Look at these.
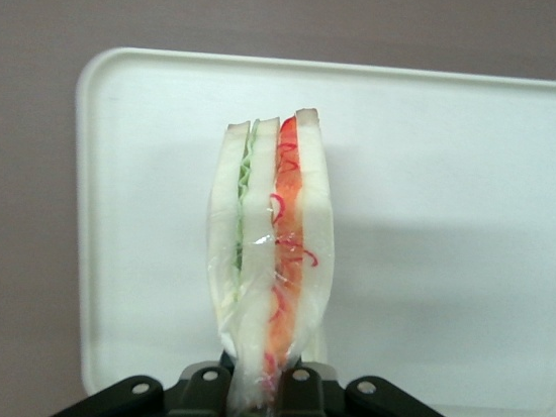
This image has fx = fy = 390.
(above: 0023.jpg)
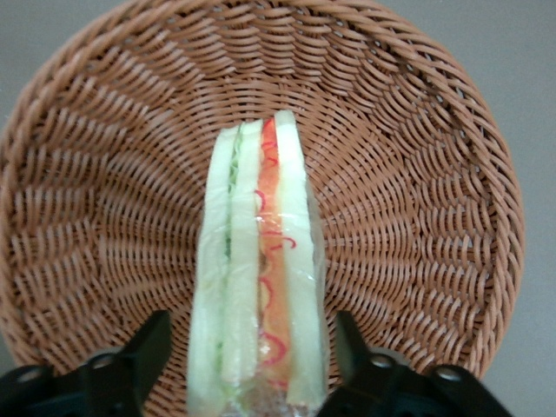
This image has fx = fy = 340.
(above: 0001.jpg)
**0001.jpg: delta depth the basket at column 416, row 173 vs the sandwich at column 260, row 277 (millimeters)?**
82 millimeters.

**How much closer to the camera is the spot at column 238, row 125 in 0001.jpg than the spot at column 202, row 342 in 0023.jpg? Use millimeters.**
87 millimeters.

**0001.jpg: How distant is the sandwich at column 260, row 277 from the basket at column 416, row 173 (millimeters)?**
135 millimeters.

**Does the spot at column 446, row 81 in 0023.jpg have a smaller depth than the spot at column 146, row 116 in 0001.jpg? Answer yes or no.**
No.

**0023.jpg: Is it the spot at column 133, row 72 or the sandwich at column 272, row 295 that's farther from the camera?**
The spot at column 133, row 72.

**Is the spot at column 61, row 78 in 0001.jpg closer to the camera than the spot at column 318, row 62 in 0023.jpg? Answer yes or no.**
Yes.

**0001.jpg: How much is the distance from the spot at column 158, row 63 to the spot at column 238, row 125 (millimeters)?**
57 millimeters.

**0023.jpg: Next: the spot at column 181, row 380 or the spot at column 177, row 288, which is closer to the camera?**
The spot at column 181, row 380.

